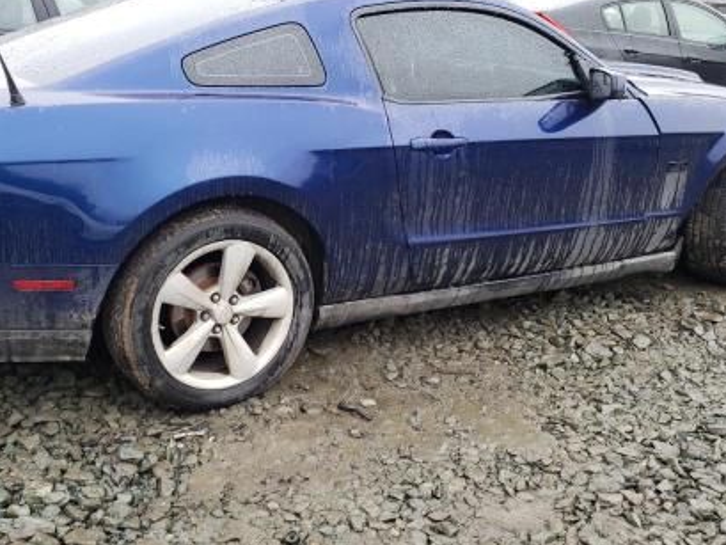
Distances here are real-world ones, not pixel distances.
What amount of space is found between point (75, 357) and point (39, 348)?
11 centimetres

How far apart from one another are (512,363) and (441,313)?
51 centimetres

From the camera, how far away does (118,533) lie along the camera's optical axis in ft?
7.88

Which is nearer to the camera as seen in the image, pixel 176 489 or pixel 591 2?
pixel 176 489

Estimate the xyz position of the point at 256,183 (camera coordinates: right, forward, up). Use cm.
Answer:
(-34, 286, 29)

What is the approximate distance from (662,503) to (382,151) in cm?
144

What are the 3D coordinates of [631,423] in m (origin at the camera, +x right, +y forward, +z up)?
(0.93, 3.19, -0.53)

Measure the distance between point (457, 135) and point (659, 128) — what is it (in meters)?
1.18

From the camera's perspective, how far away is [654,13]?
8.75 m

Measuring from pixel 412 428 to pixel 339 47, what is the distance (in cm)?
136

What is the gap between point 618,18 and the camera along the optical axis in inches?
332

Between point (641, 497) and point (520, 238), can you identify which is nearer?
point (641, 497)

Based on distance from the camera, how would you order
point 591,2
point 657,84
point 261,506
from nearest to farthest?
point 261,506 → point 657,84 → point 591,2

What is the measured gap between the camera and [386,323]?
385 centimetres

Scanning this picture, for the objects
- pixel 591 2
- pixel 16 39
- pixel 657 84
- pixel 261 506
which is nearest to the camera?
pixel 261 506

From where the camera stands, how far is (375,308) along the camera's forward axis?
333 cm

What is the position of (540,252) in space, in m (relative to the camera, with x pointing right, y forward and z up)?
(0.72, 3.70, 0.08)

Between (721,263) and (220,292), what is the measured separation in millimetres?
2656

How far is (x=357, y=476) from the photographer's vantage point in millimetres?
2763

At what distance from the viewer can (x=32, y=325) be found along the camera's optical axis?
2.68 meters

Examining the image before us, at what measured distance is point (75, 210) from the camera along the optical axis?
8.50ft

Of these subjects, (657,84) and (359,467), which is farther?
(657,84)

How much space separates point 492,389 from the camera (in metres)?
3.38
